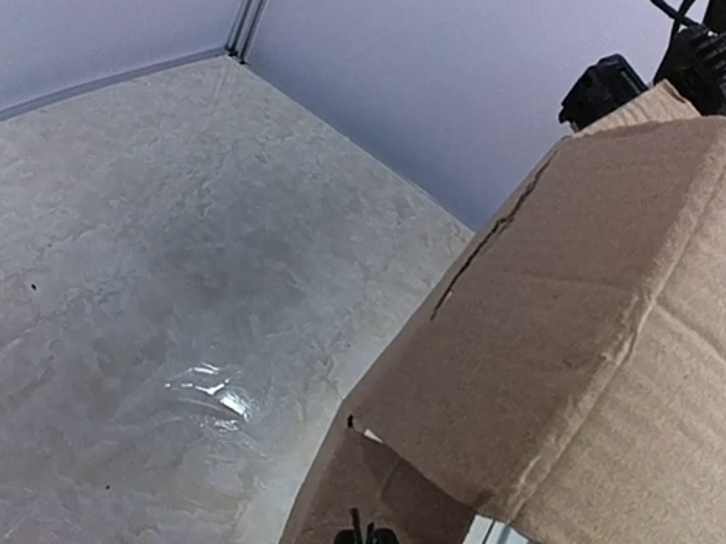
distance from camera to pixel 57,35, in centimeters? Approximately 58.1 cm.
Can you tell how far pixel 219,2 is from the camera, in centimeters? Approximately 82.2 cm.
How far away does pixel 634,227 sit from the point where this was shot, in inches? Approximately 3.7 in.
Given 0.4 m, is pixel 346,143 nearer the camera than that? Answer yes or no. No.
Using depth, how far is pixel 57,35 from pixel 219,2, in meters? Approximately 0.320 m.
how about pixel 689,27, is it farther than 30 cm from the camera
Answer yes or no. No.
